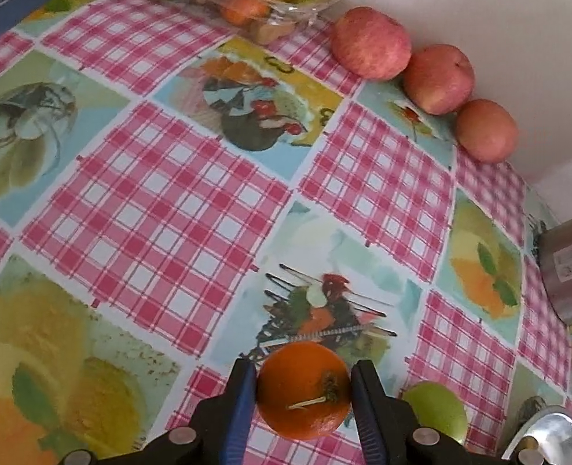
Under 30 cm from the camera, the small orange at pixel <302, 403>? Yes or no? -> yes
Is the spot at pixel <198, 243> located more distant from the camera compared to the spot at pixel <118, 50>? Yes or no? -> no
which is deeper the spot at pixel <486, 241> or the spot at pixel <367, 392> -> spot at pixel <486, 241>
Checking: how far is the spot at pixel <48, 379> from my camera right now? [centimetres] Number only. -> 13.8
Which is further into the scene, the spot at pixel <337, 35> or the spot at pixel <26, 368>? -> spot at pixel <337, 35>
